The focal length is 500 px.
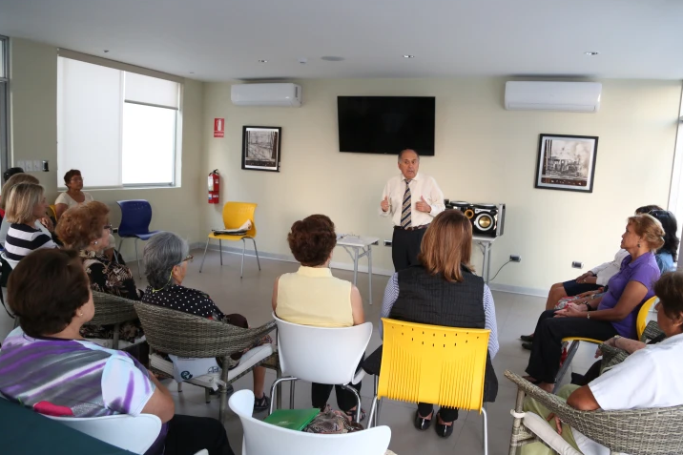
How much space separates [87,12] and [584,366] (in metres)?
5.19

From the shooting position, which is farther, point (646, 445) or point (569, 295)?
point (569, 295)

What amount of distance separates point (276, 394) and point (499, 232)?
4158mm

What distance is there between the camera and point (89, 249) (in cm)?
300

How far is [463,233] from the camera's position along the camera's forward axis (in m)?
2.43

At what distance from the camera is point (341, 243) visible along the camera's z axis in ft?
17.1

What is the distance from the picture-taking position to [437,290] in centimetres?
237

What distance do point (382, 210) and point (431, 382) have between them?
2.98 meters

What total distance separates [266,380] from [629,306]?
239 centimetres

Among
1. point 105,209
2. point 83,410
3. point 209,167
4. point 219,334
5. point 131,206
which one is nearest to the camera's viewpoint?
point 83,410

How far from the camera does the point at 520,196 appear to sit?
637 centimetres

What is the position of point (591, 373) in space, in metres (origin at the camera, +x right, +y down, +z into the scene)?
(1.60, 0.93, 3.20)

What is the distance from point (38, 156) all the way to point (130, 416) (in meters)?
5.42

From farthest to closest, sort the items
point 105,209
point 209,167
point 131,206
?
point 209,167 → point 131,206 → point 105,209

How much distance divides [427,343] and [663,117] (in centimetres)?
513

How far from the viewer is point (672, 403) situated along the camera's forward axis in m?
1.66

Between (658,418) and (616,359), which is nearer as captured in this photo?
(658,418)

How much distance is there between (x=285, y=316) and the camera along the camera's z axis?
250cm

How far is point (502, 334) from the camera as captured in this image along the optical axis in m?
4.76

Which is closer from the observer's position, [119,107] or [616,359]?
[616,359]

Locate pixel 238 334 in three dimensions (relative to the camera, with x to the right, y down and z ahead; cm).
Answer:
(-48, 50, 237)

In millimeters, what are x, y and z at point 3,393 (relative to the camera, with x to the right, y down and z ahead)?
(-984, 483, 1471)

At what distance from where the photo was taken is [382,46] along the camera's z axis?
5.01 m
